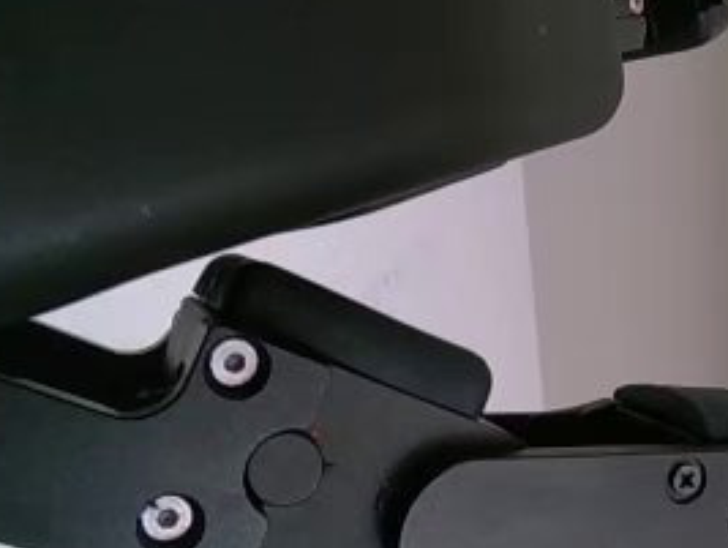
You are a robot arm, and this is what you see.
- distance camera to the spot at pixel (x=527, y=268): 58.8 cm
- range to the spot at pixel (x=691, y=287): 53.4 cm
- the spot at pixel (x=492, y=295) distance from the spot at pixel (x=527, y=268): 5.3 cm
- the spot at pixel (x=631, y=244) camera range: 54.5 cm
